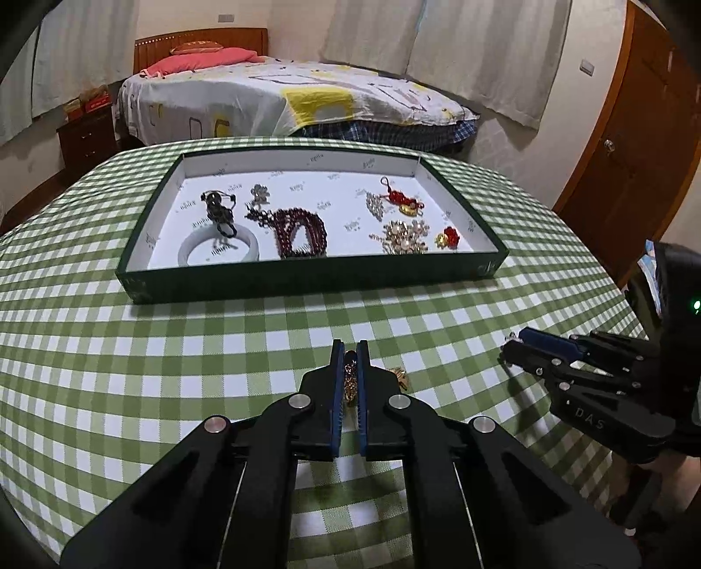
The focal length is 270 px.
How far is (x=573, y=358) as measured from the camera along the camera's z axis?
0.466 ft

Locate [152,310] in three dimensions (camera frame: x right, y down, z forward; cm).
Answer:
(-14.5, 2.0, 15.9)

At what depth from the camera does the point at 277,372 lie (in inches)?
5.99

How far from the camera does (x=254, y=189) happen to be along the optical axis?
276 mm

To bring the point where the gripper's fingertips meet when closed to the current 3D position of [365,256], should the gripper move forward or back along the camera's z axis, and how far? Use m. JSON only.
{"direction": "forward", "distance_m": 0.050}

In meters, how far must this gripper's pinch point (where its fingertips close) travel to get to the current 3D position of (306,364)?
0.043

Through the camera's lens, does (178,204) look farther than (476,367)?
Yes

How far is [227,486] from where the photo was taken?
0.156 ft

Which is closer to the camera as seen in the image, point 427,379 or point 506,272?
point 427,379

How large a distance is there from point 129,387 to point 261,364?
9.4cm

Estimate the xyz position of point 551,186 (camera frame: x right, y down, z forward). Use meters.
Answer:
(1.266, -0.607, 1.272)

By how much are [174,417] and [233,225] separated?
16.2cm

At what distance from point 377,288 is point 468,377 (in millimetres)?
99

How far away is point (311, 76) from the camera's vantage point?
0.732 metres

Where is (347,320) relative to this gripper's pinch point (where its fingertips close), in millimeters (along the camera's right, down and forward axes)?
(-2, -8, 58)

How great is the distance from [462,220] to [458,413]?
216 millimetres

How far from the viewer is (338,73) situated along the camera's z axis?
41.08 inches

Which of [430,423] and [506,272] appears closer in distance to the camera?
[430,423]

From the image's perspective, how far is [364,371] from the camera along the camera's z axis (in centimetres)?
9.4

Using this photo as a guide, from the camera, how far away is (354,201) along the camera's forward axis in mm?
294

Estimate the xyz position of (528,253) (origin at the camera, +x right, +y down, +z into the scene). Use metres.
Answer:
(0.240, -0.039, 0.306)

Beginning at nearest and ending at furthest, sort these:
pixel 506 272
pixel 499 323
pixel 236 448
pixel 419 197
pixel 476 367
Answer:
1. pixel 236 448
2. pixel 476 367
3. pixel 499 323
4. pixel 506 272
5. pixel 419 197

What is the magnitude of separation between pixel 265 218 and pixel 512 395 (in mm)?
260

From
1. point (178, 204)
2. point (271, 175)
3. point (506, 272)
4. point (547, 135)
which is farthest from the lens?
point (547, 135)

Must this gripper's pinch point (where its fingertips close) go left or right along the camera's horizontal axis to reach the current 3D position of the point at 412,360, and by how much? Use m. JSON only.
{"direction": "right", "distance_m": 0.042}

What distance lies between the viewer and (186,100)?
2.002 feet

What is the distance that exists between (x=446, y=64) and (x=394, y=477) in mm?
1882
